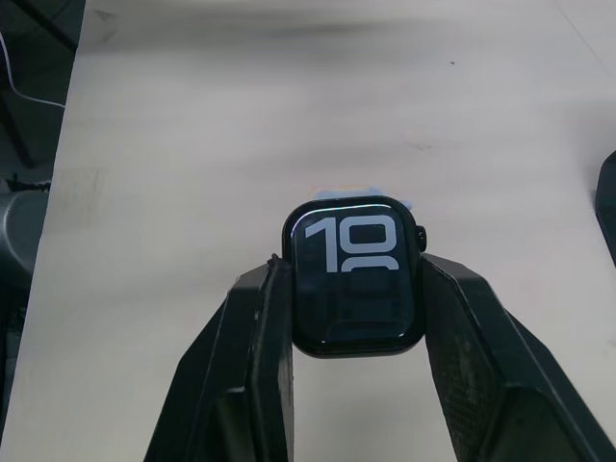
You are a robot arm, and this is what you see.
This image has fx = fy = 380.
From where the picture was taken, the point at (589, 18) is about 0.326 metres away.
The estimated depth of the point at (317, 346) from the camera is 0.089 metres.
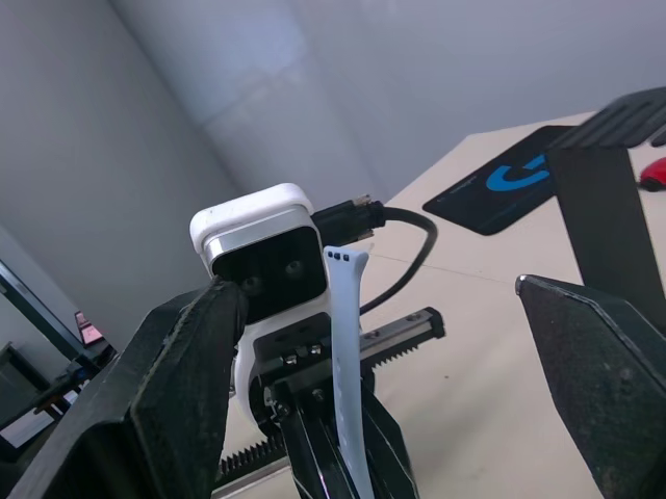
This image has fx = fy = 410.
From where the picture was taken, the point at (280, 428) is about 0.158 metres away.
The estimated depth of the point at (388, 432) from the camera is 0.130 metres.
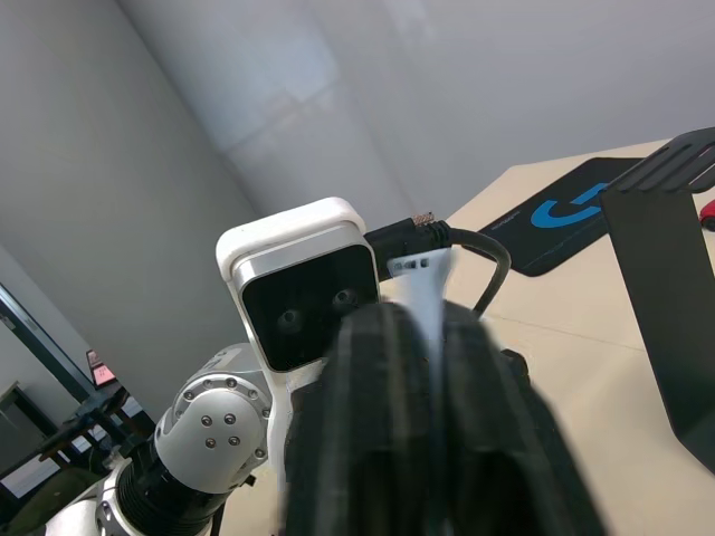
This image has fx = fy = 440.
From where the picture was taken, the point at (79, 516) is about 0.251 metres away.
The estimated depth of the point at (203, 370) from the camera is 0.232 metres.
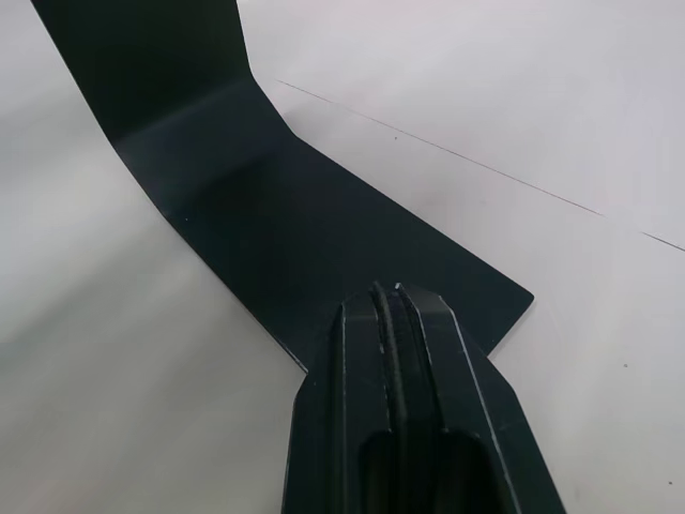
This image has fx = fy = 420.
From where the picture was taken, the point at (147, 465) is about 0.090 metres away.
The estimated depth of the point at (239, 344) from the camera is 0.106 metres.
